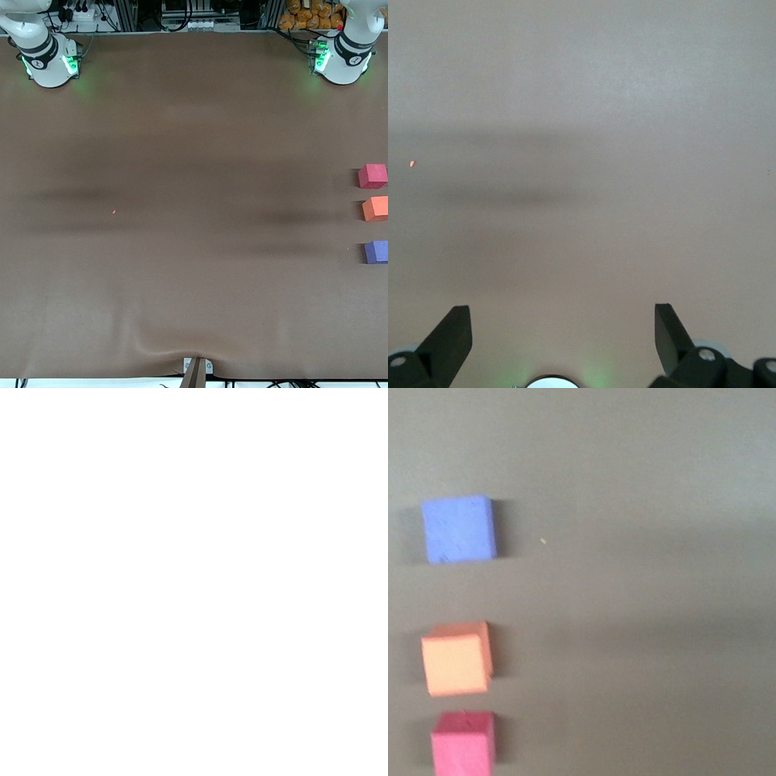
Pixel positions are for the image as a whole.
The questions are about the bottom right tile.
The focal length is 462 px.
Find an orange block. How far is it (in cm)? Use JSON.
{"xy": [454, 657], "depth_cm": 46.4}
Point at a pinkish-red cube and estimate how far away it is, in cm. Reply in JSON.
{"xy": [464, 749], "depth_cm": 49.5}
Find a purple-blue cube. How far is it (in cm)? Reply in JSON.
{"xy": [459, 529], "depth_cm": 43.6}
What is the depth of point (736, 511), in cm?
47.7
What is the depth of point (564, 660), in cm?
52.7
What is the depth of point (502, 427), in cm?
46.4
